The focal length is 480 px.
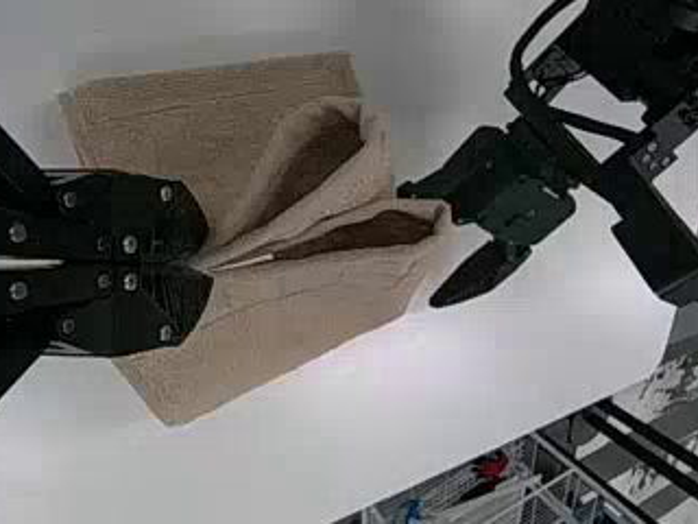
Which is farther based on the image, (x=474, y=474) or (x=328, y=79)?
(x=474, y=474)

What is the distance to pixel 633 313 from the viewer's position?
616 mm

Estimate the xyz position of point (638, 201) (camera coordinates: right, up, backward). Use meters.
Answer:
(0.160, 0.033, -0.253)

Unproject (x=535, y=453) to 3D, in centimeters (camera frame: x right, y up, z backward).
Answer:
(70.4, -72.0, -174.7)

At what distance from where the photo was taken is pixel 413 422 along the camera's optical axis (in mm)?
489

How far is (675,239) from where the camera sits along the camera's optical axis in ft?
0.78

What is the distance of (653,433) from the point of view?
1.74 meters

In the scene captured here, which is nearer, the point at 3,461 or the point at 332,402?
the point at 3,461

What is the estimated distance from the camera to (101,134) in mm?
277

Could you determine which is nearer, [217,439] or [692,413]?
[217,439]

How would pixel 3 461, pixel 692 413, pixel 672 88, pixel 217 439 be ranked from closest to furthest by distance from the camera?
1. pixel 672 88
2. pixel 3 461
3. pixel 217 439
4. pixel 692 413

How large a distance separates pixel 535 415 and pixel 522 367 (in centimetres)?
9.1

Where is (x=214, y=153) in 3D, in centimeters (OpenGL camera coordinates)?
(-8.6, 6.9, -30.8)

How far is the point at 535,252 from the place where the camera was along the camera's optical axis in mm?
488

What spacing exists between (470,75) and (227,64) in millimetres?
197

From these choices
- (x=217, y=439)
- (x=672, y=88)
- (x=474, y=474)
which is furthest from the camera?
(x=474, y=474)

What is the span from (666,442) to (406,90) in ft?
6.30

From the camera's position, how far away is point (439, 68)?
0.37 m

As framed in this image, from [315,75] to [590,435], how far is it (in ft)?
8.16

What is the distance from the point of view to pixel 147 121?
28.5cm

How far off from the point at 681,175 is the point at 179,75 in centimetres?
58.4

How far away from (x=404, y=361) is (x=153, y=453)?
0.23 meters

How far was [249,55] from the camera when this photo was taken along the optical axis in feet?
0.98
